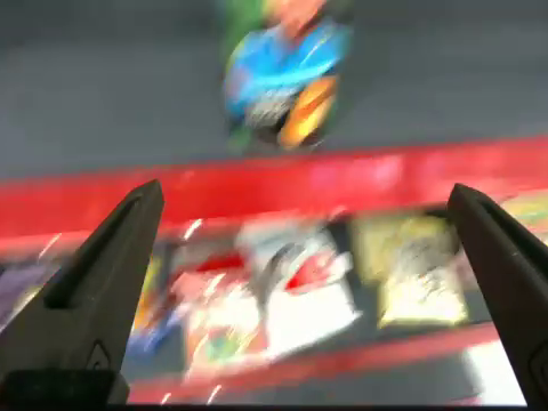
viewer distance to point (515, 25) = 34.6 centimetres
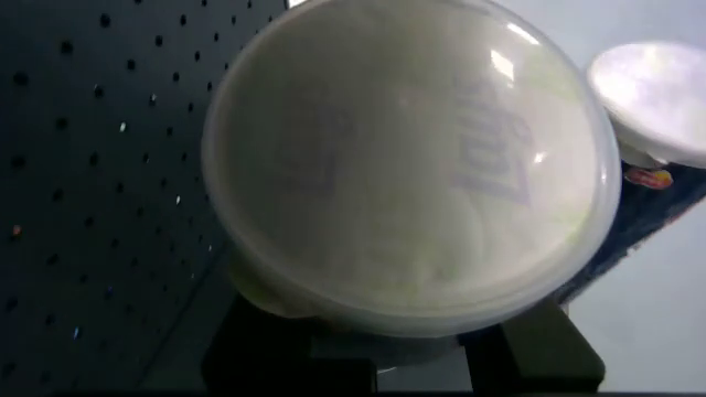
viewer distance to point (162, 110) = 26.3 centimetres
